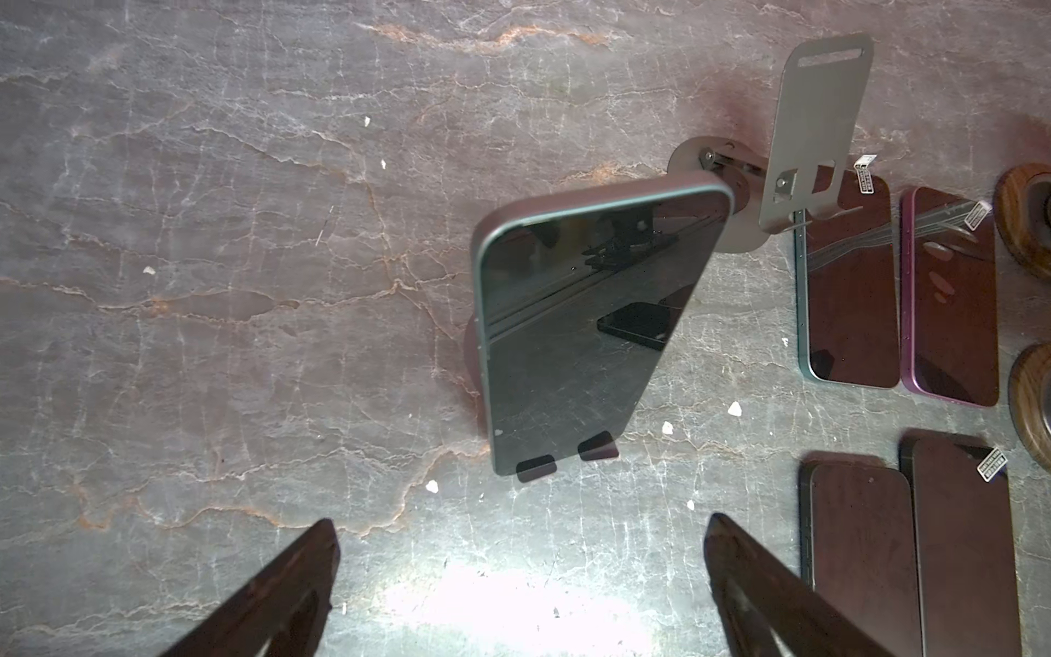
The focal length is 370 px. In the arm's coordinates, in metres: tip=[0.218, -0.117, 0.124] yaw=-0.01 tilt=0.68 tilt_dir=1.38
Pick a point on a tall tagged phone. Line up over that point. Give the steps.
Tall tagged phone: pixel (844, 247)
Where the gripper would land: (487, 466)
Error right in the image ~ 0.248 m
Error up in the image ~ 0.131 m
Image right, in the arm's axes = (cos(yaw), sin(yaw)) = (cos(-0.01), sin(-0.01)) = (1.000, -0.010)
Image up, in the arm's axes = (-sin(yaw), cos(yaw)) = (0.010, 1.000)
Move = error right * image right + error up * image up = 0.248 * (1.000, -0.010) + 0.131 * (0.010, 1.000) = (0.249, 0.129) m
New position = tip + move = (0.218, -0.117) + (0.249, 0.129) = (0.467, 0.012) m
Length of the move = sqrt(0.249**2 + 0.129**2) = 0.280 m
Lined up before the move (within 0.02 m)? 0.280 >= 0.02, so no
